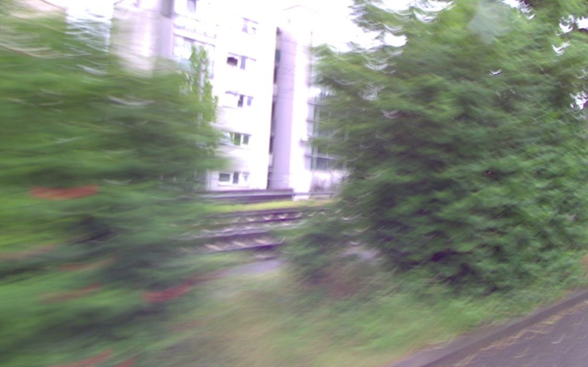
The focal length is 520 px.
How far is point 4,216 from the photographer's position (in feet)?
7.81

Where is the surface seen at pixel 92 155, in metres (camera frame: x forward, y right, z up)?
(2.72, -1.07, 0.14)

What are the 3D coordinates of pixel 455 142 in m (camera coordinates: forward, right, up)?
(4.96, 1.51, 0.37)

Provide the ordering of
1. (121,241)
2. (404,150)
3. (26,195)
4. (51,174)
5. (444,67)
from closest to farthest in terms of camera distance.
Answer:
(26,195)
(51,174)
(444,67)
(404,150)
(121,241)

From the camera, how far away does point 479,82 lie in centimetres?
479

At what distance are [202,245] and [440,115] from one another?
6.54 meters

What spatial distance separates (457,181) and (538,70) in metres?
1.72

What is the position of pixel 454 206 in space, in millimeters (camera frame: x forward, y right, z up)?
(4991, 1500, -207)

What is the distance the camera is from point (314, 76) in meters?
5.23

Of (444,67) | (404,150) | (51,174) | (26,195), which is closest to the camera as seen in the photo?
(26,195)

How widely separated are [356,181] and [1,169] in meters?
3.54

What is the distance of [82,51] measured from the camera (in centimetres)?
321

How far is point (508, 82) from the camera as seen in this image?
5.17 metres

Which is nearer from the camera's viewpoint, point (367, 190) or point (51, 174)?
point (51, 174)

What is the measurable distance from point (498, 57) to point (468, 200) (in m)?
1.35

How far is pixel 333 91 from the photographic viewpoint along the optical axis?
19.2 feet

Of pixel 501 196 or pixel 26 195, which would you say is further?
pixel 501 196

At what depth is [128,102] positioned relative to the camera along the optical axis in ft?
10.1

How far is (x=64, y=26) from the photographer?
9.68 ft

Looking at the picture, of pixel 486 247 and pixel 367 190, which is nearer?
pixel 367 190

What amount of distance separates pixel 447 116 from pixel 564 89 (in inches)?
93.8

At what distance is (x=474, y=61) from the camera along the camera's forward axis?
17.0 feet

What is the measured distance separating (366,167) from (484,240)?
54.9 inches
